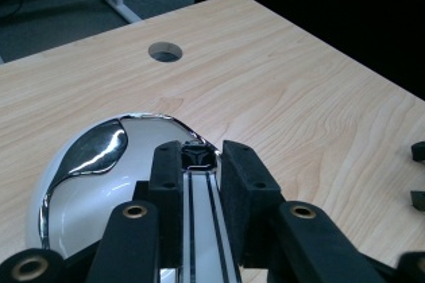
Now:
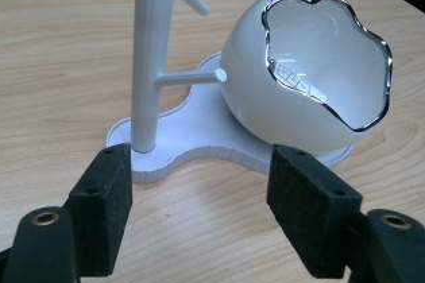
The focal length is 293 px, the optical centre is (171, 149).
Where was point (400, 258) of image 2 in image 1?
on the gripper
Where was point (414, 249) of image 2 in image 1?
on the gripper
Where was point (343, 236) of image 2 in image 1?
on the gripper
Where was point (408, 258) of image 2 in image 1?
on the gripper
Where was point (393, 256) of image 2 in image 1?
on the gripper
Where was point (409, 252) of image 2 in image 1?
on the gripper
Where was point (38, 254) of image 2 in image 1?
on the gripper
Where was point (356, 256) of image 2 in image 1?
on the gripper
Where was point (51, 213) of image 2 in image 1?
on the gripper
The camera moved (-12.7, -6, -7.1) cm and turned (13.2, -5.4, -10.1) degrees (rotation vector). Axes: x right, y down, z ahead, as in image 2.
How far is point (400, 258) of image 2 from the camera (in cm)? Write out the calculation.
Match in image 1: it moves with the camera, so can't triangulate
Depth ≈ 5.6 cm
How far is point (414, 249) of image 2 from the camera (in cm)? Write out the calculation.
Match in image 1: it moves with the camera, so can't triangulate
Depth ≈ 5.7 cm
